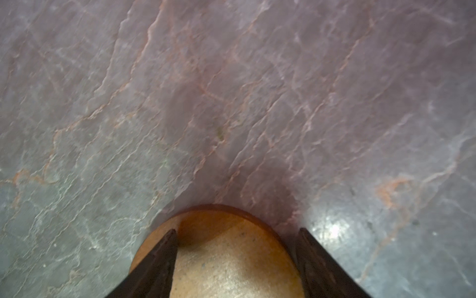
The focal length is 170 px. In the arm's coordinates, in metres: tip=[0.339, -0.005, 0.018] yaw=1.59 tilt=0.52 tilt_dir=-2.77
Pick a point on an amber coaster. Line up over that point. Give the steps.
Amber coaster: at (232, 257)
Where the gripper would land: (233, 238)
Gap right in the image ≈ -0.001 m
Gap up in the image ≈ -0.010 m
Image right, in the arm's axes = (cos(yaw), sin(yaw)) = (cos(1.59), sin(1.59)) = (-0.019, 1.000)
Image up, in the arm's axes = (-sin(yaw), cos(yaw)) = (-1.000, -0.019)
Move = gap right × image right + gap up × image up = -0.001 × (-0.019, 1.000) + (-0.010) × (-1.000, -0.019) = (0.010, -0.001) m
New position = tip + move = (0.339, -0.005) + (0.010, -0.001) = (0.349, -0.006) m
Length of the move = √(0.010² + (-0.001)²) = 0.010 m
Lined up already (within 0.02 m)? 0.010 < 0.02, so yes
